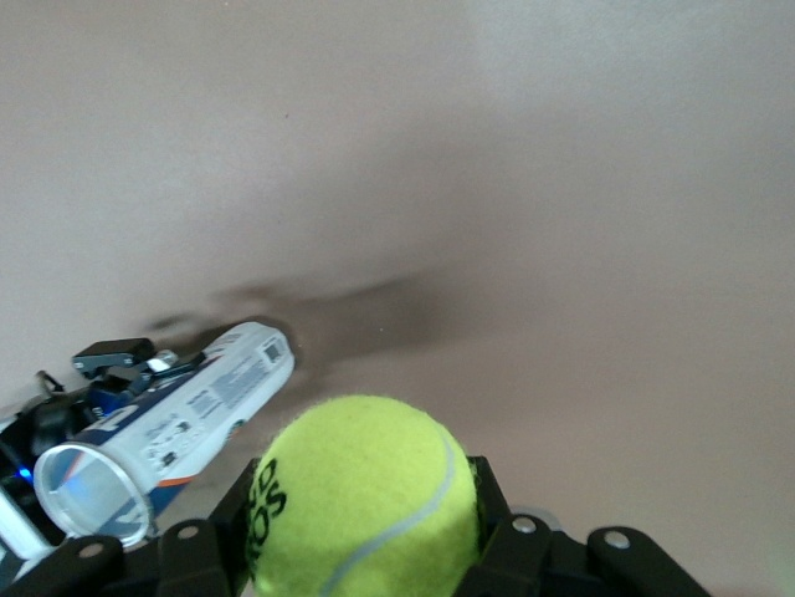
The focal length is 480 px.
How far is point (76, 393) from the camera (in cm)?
37.5
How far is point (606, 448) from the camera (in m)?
0.45
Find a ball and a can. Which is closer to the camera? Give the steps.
Ball: at (363, 500), depth ≈ 10.1 cm
Can: at (106, 481), depth ≈ 28.5 cm
Compare the depths: 10.1 < 28.5
Closer to the camera: ball
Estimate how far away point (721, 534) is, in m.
0.47
